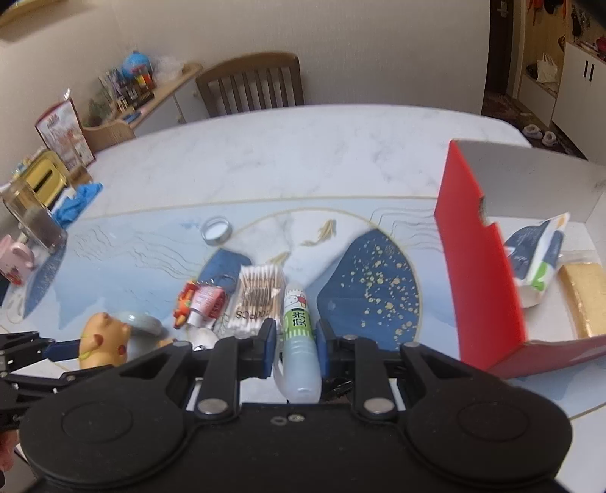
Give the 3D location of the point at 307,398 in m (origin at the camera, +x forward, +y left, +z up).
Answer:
(0.108, -0.004, -0.058)

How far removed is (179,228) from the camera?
1.270 ft

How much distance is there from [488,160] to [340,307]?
22.8cm

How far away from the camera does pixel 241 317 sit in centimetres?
26.1

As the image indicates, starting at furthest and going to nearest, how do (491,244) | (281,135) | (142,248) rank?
(281,135), (142,248), (491,244)

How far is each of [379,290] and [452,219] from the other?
106mm

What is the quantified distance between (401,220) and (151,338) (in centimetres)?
32.6

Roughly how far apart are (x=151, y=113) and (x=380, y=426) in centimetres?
101.1

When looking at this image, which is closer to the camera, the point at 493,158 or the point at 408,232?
the point at 493,158

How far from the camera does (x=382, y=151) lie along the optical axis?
0.415 meters

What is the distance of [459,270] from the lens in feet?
0.779

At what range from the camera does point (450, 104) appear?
103.8cm

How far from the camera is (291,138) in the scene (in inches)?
18.88

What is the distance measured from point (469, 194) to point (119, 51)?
148.1 cm

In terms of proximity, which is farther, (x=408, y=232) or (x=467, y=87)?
(x=467, y=87)

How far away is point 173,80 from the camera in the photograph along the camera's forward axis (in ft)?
3.106

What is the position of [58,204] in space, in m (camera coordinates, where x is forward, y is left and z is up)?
(0.557, 0.660, 0.149)

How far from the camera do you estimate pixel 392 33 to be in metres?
0.831

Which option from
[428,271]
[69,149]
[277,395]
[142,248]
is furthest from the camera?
[69,149]

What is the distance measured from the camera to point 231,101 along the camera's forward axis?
3.674 ft

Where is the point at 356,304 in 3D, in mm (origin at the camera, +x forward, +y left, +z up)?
(272, -58, -44)

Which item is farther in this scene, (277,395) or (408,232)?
(408,232)

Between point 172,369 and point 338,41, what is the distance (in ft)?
4.132
